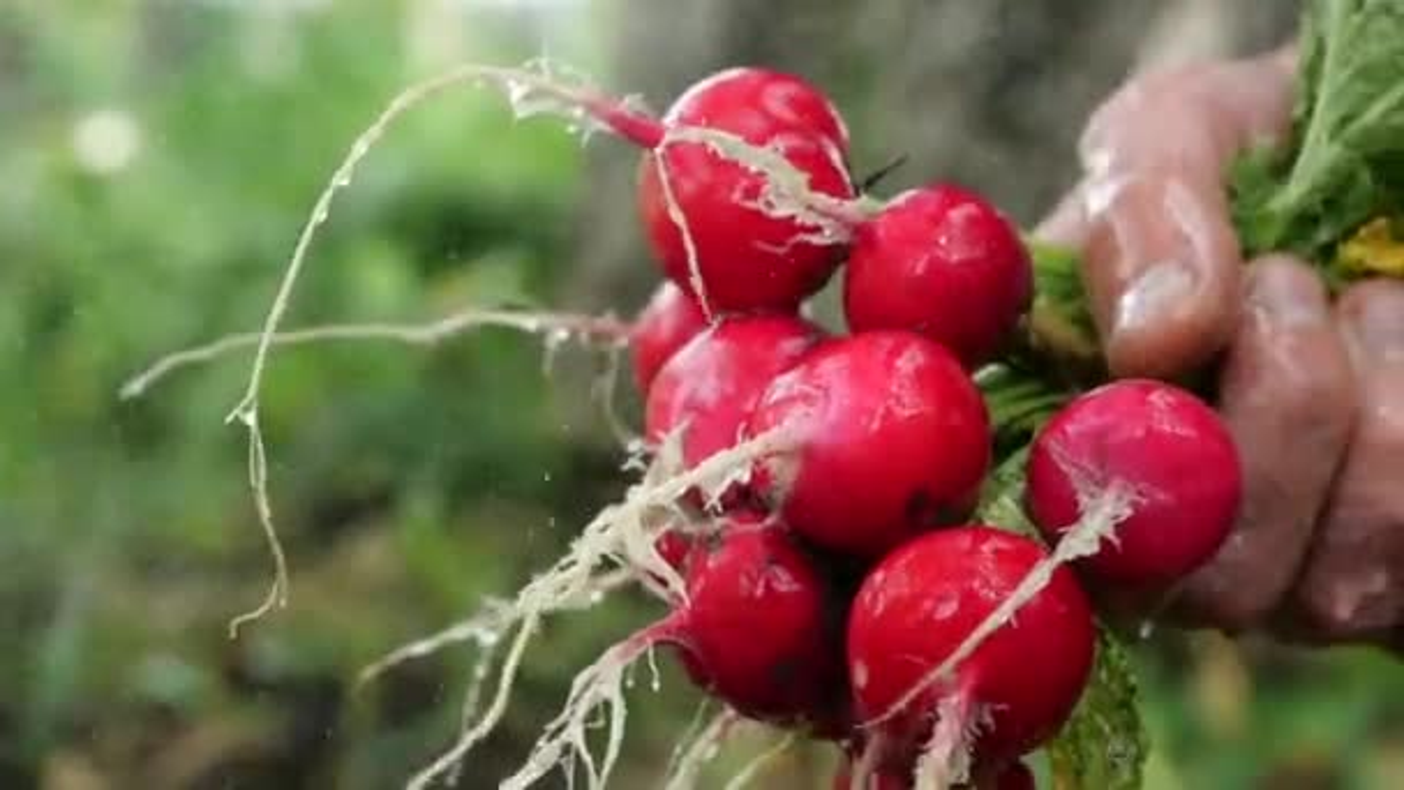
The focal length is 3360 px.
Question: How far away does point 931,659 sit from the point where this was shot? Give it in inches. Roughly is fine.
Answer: 15 in

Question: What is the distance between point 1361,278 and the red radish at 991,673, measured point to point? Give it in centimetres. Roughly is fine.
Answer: 11 cm

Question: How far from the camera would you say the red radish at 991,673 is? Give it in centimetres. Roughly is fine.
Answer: 39 cm

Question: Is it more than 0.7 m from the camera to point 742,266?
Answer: no

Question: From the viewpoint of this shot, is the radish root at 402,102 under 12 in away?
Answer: no

